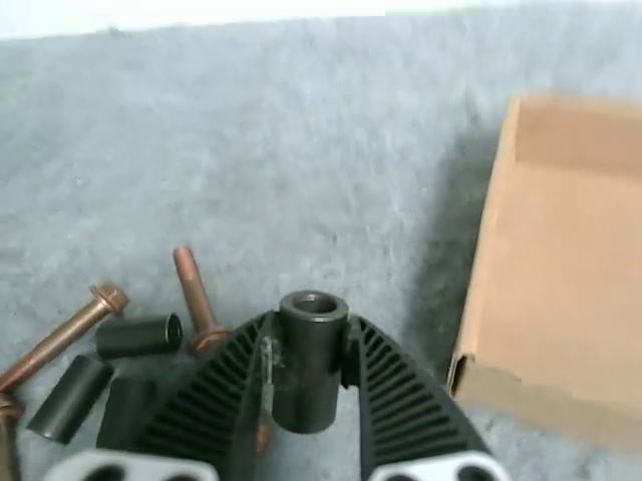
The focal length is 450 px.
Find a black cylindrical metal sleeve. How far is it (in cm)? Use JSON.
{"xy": [306, 374], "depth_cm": 12.1}
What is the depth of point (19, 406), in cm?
19.8
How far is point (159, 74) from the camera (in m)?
0.369
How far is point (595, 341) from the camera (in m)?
0.192
